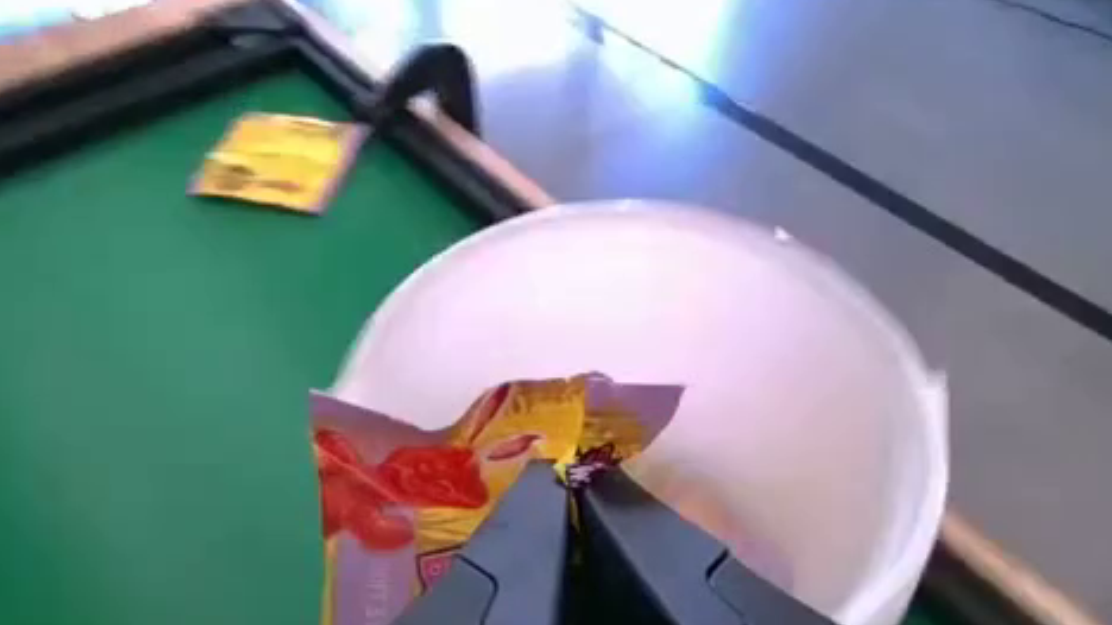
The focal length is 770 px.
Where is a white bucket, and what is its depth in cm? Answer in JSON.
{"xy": [649, 291], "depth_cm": 25.2}
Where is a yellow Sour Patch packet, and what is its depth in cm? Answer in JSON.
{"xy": [281, 158], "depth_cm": 45.7}
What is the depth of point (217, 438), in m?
0.334
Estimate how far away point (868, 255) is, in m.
1.667
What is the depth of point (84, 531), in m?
0.307
